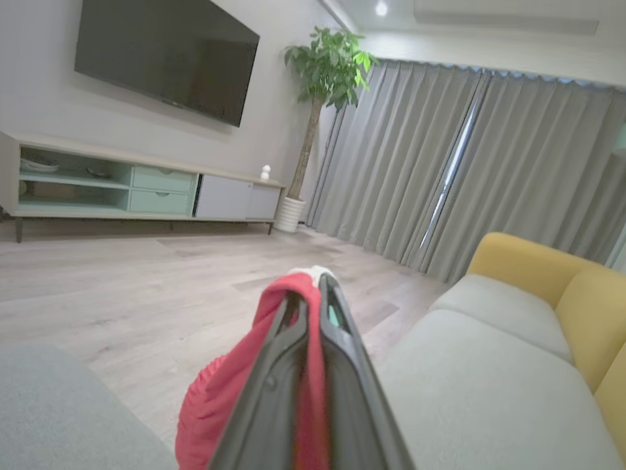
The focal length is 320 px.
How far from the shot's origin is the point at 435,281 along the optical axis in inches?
125.06

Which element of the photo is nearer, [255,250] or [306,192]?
[255,250]

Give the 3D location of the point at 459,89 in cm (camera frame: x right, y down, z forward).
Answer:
(144.4, -142.6, 327.1)

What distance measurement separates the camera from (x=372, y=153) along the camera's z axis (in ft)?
12.23

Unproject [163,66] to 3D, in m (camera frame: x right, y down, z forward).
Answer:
(-0.943, -1.062, 2.086)

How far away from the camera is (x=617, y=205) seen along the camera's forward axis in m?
2.61

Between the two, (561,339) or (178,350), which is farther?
(561,339)

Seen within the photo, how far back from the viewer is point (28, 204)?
158.9cm

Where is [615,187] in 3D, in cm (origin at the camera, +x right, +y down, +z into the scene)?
(248.4, -39.2, 261.0)

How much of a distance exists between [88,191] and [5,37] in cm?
83.4

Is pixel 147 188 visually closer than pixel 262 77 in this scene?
Yes

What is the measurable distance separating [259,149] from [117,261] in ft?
6.00

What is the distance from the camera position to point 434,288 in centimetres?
291.6

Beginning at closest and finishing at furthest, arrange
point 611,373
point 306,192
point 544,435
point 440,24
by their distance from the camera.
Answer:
1. point 544,435
2. point 611,373
3. point 440,24
4. point 306,192

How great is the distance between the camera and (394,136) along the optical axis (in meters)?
3.60

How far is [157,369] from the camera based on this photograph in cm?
100.4

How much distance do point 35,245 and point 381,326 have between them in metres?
1.86

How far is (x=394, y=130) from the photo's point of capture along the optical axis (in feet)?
11.80

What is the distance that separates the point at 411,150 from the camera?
3.50 metres

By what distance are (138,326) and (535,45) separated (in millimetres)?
3707

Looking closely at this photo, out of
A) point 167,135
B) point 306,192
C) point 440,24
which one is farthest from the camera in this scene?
point 306,192

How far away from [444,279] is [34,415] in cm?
339.4

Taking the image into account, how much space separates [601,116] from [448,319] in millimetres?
2790
